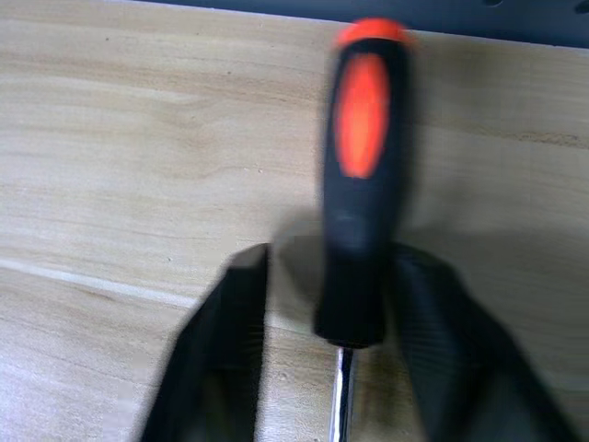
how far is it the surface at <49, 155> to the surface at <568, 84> 0.172 meters
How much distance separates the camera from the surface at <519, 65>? Maybe 0.109 meters.
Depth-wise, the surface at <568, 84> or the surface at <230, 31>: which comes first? I'd say the surface at <568, 84>.
